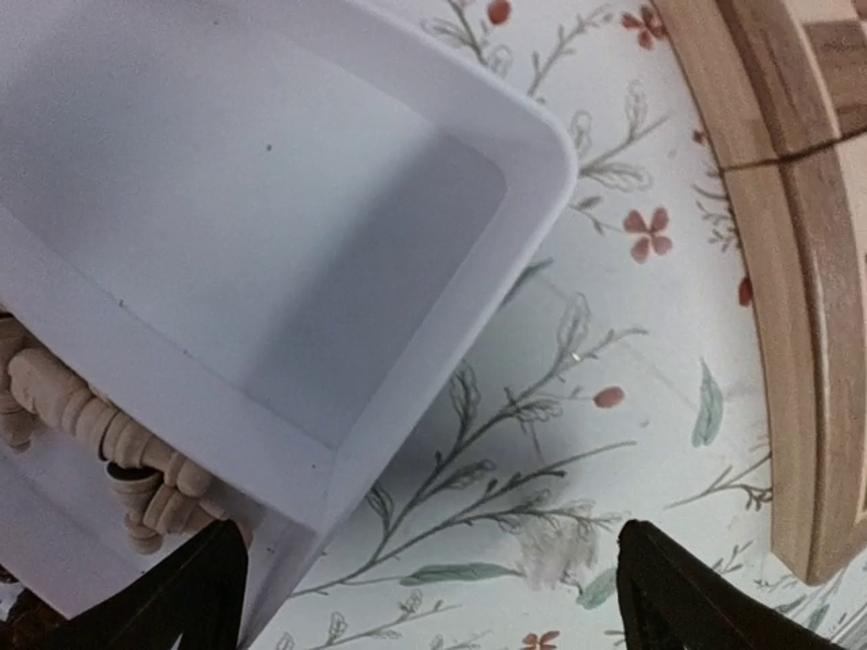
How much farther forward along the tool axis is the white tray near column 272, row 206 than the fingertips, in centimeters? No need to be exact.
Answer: 4 cm
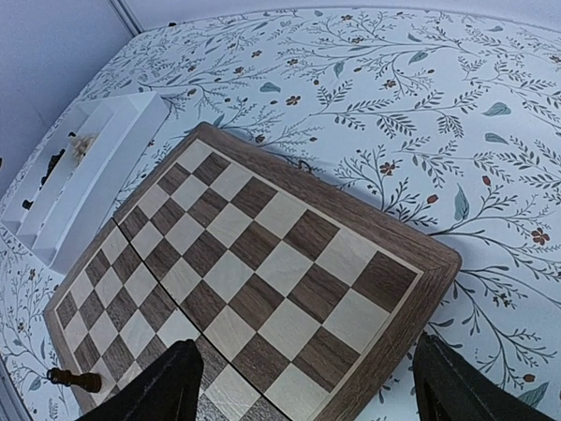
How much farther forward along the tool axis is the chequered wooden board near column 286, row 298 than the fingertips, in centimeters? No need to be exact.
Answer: 9 cm
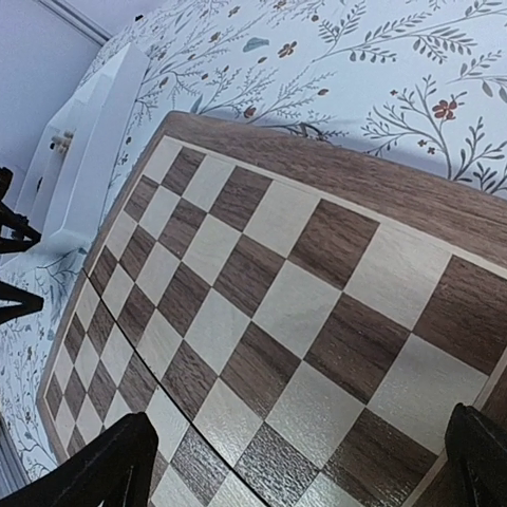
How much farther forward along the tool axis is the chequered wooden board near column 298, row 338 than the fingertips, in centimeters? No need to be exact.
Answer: 5 cm
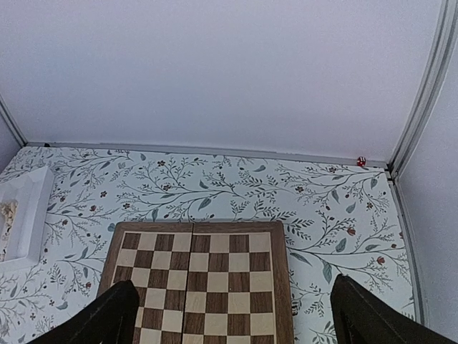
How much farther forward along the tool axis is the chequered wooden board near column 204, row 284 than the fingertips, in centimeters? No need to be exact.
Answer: 15 cm
